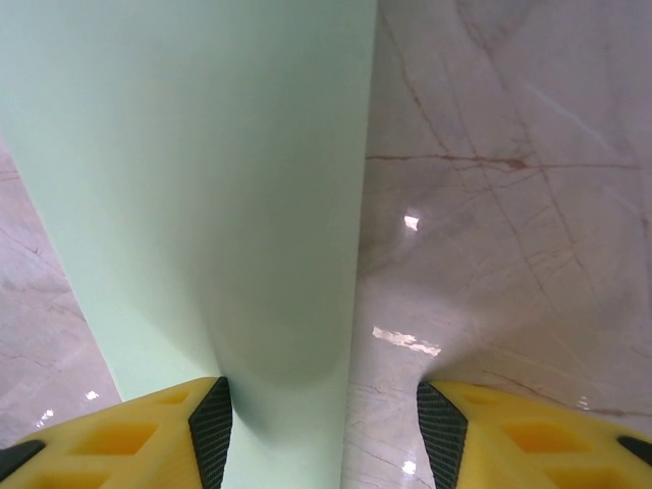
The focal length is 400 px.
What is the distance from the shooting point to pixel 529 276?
66mm

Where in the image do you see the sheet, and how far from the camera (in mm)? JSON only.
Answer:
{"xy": [205, 183], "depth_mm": 78}

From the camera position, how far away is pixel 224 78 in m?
0.065

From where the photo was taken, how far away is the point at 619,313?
0.063 metres

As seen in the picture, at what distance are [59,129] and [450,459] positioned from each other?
0.105 metres

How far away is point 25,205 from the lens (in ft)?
0.351

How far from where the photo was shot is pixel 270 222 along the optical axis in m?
0.077

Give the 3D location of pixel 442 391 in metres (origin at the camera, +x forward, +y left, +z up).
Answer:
(0.080, -0.024, -0.029)

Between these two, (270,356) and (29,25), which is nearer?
(29,25)

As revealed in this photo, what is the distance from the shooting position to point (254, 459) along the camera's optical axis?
128mm

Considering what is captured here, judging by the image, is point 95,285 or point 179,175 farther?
point 95,285

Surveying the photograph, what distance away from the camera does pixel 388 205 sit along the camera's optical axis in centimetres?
6.8

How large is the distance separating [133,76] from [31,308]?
0.112 m

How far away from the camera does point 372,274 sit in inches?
3.04

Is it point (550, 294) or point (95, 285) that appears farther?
point (95, 285)

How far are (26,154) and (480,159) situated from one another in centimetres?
10.0

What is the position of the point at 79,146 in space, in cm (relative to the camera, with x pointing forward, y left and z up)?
(8.5, 5.2, 2.1)
